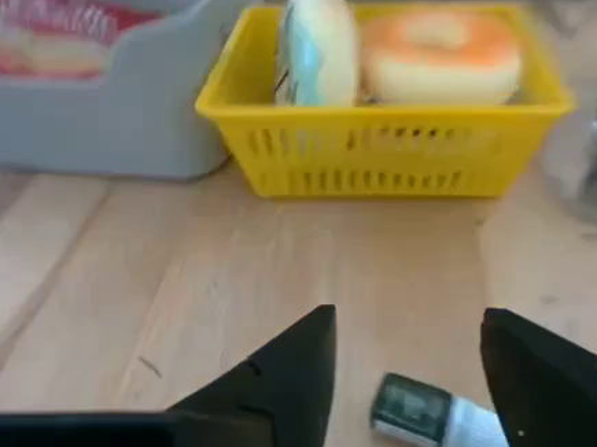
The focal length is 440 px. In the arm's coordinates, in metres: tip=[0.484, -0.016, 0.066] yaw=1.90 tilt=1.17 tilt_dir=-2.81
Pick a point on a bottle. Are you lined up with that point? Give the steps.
Bottle: at (441, 414)
Where the gripper would land, going straight down: (401, 404)
Error right in the picture ≈ 0.012 m
Error up in the picture ≈ -0.003 m
Picture right, in the arm's axes = (cos(yaw), sin(yaw)) = (cos(1.90), sin(1.90)) = (-0.323, 0.946)
Picture up, in the arm's axes = (-sin(yaw), cos(yaw)) = (-0.946, -0.323)
Move = error right × picture right + error up × picture up = 0.012 × (-0.323, 0.946) + (-0.003) × (-0.946, -0.323) = (-0.001, 0.012) m
Goal = tip + move = (0.484, -0.016) + (-0.001, 0.012) = (0.483, -0.004) m
Distance to move = √((-0.001)² + 0.012²) = 0.012 m
Lined up (within 0.02 m)? 0.012 < 0.02, so yes
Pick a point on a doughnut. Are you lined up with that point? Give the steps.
Doughnut: at (442, 52)
Where the gripper would land, going straight down: (401, 404)
Error right in the picture ≈ 0.024 m
Error up in the picture ≈ 0.136 m
Picture right, in the arm's axes = (cos(yaw), sin(yaw)) = (cos(1.90), sin(1.90)) = (-0.323, 0.946)
Picture up, in the arm's axes = (-sin(yaw), cos(yaw)) = (-0.946, -0.323)
Move = error right × picture right + error up × picture up = 0.024 × (-0.323, 0.946) + 0.136 × (-0.946, -0.323) = (-0.136, -0.021) m
Goal = tip + move = (0.484, -0.016) + (-0.136, -0.021) = (0.348, -0.037) m
Distance to move = √((-0.136)² + (-0.021)²) = 0.138 m
Lined up (within 0.02 m)? 0.138 ≥ 0.02, so no
